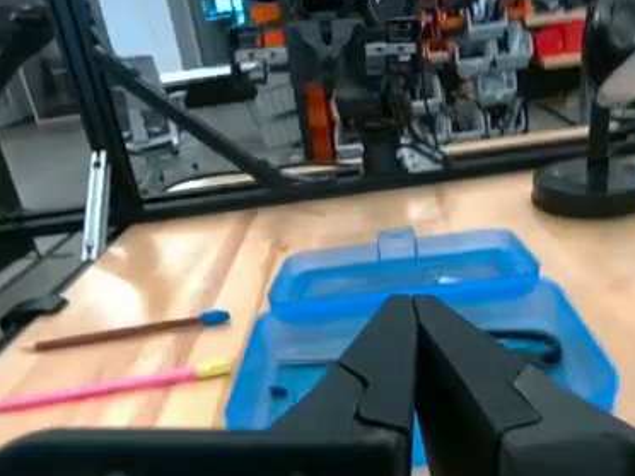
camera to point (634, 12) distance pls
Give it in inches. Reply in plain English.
In camera coordinates, point (634, 12) has a depth of 15.5 inches.
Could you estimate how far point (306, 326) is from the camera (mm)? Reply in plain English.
Measured from the camera, point (306, 326) is 419 millimeters away.
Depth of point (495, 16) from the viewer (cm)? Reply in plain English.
From the viewpoint of this photo, point (495, 16) is 205.1 centimeters away.
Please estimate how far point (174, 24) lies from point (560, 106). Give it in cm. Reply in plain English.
The distance separating point (174, 24) and point (560, 106) is roughly 303.1 centimeters.
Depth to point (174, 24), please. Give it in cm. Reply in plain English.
Looking through the camera, point (174, 24) is about 447.3 centimeters away.
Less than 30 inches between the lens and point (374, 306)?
Yes.
